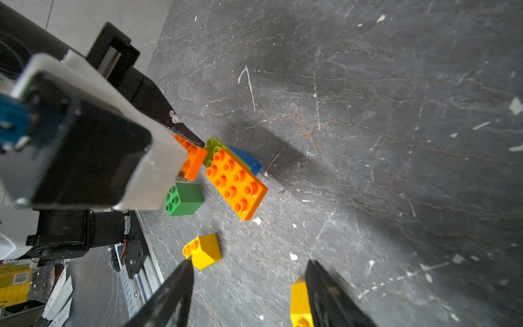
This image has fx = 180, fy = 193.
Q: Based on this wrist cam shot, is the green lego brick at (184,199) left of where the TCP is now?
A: yes
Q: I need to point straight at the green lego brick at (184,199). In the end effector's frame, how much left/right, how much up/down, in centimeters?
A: left by 9.3 and down by 6.3
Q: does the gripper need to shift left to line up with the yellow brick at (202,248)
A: yes
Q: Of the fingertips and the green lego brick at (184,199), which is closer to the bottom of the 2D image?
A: the fingertips
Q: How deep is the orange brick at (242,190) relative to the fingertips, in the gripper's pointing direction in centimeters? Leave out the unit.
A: 6.8
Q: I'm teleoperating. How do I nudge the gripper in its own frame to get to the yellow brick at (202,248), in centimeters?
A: left by 6.1, down by 9.6 and forward by 9.4
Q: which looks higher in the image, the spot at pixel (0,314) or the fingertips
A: the fingertips
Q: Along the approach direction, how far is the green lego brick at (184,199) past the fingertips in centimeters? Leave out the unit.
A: 13.9
